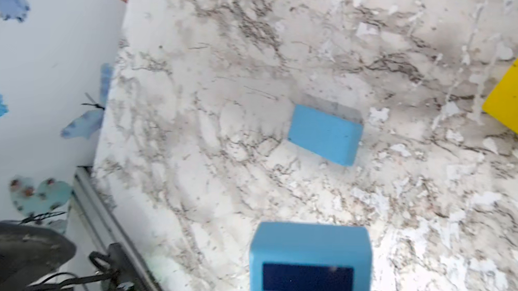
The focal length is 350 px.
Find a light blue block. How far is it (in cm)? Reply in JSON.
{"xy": [324, 133], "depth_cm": 25.5}
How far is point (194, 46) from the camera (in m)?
0.40
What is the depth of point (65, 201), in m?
0.64
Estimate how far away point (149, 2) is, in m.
0.49
